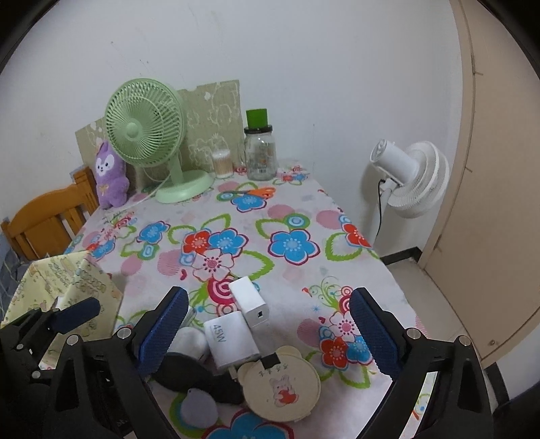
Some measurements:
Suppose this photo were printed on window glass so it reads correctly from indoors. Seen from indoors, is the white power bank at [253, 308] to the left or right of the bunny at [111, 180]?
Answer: Right.
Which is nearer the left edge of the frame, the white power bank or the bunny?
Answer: The bunny.
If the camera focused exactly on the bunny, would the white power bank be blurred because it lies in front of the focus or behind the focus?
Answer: In front of the focus.
